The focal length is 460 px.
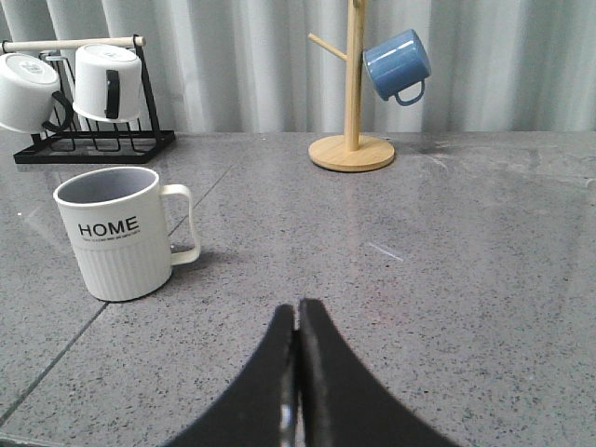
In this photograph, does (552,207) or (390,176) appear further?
(390,176)

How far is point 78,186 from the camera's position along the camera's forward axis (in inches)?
15.53

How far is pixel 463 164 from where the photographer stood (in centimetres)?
64.0

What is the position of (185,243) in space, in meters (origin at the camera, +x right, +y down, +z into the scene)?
(-0.115, 0.032, 0.484)

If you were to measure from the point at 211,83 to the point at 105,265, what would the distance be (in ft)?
1.69

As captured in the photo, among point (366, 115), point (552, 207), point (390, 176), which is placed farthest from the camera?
point (366, 115)

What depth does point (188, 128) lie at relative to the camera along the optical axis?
862 millimetres

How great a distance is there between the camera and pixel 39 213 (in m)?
0.57

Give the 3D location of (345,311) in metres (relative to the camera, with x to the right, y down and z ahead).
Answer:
(0.040, 0.080, 0.370)

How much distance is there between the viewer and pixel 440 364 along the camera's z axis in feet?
1.03

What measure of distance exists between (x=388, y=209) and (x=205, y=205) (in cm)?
22.2

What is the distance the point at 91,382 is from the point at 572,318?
0.35 m

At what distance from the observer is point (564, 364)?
309mm

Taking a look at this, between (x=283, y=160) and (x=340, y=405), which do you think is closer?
(x=340, y=405)

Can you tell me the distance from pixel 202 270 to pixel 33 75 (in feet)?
1.43

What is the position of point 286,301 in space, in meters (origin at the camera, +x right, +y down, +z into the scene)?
(-0.007, 0.074, 0.385)

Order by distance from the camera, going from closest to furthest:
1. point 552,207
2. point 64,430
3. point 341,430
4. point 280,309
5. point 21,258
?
point 341,430 < point 280,309 < point 64,430 < point 21,258 < point 552,207

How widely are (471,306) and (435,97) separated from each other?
1.643 ft

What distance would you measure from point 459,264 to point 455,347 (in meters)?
0.11

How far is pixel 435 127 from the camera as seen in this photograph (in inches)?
31.54

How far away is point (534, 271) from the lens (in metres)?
0.41

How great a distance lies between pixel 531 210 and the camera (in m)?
0.51

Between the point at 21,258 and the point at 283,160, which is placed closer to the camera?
the point at 21,258
